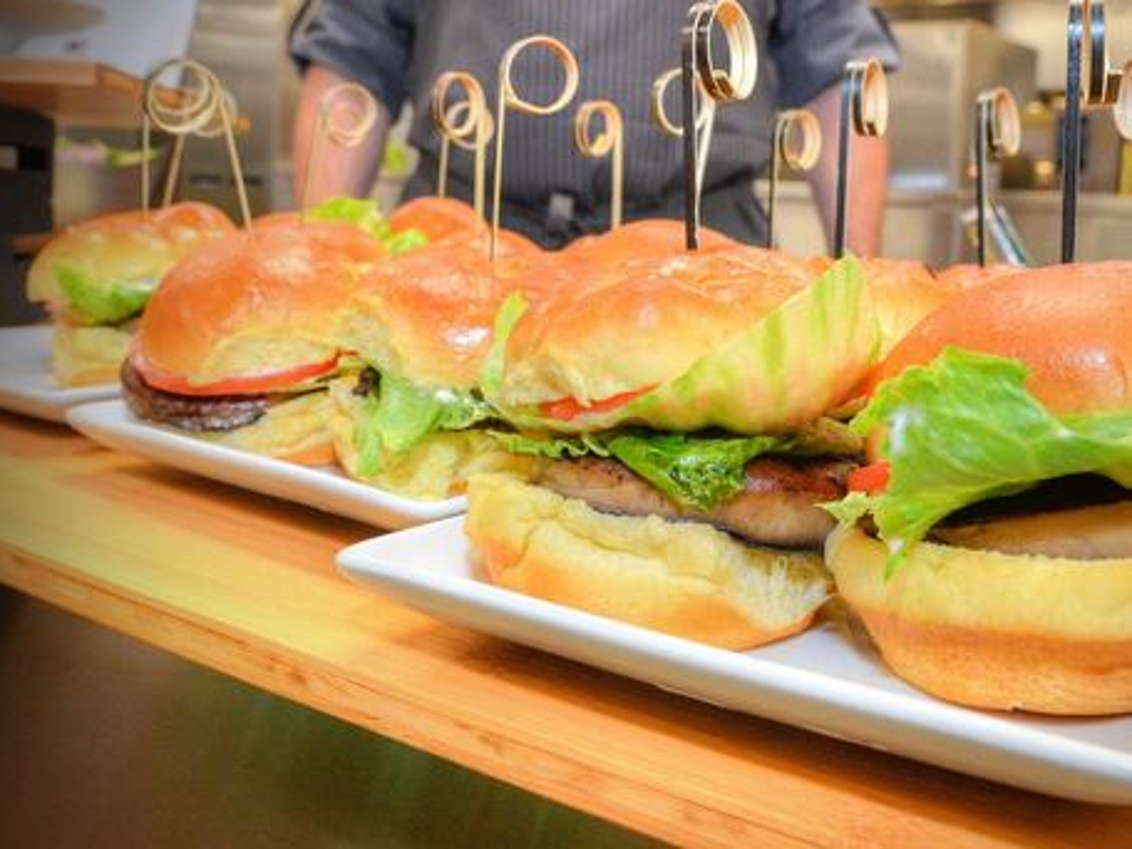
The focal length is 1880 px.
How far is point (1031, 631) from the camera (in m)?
0.310
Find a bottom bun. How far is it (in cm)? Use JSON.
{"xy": [1056, 619], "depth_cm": 30.9}
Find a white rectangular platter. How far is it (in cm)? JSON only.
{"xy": [860, 678], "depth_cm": 33.9}
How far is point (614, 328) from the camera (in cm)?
35.9
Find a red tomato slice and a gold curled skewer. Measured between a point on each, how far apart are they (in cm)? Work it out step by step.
Red tomato slice: pixel (232, 383), depth ≈ 49.5 cm
Gold curled skewer: pixel (711, 88), depth ≈ 40.5 cm
Gap across the image ≈ 14.2 cm
Depth gap = 49.5 − 40.5 = 9.0 cm
Straight-line distance = √(gap across the image² + depth gap²) = √(14.2² + 9.0²) = 16.8 cm
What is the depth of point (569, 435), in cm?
37.9
